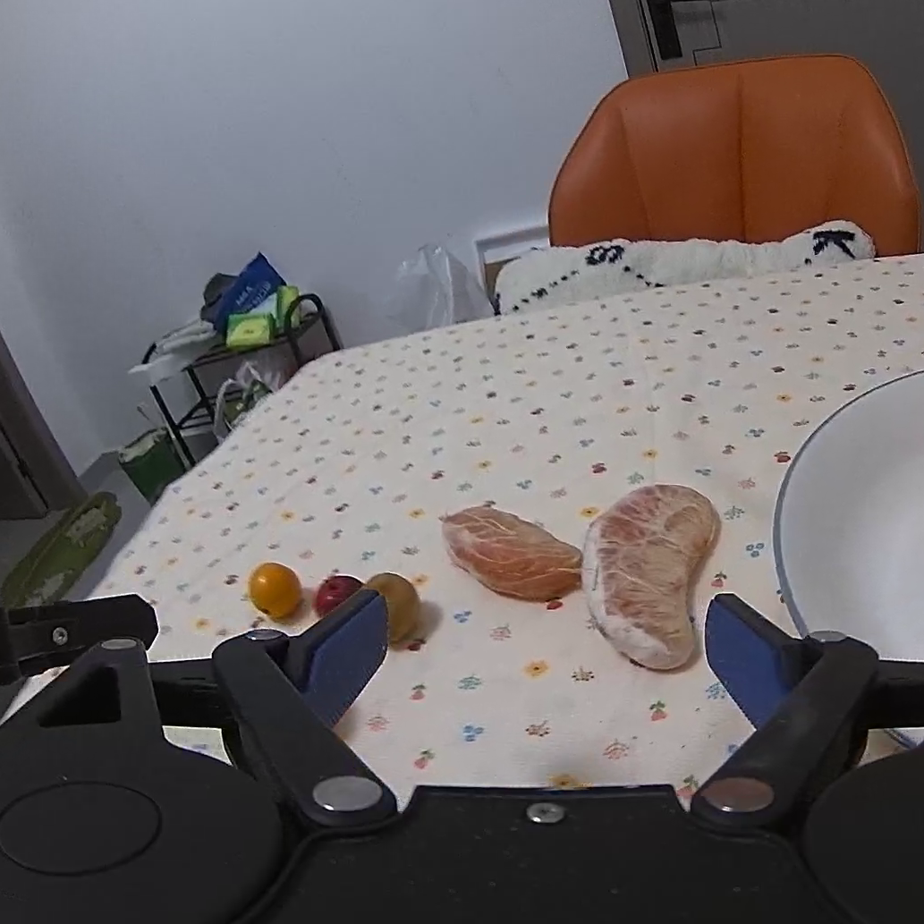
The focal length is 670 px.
Prompt: Looking at a transparency of this image from its reverse side, is the peeled pomelo segment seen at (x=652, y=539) to the right or left?
Response: Left

Prompt: Say someone nudges the peeled pomelo segment straight away from the middle of the picture. Would it slide right or left?
Response: Right

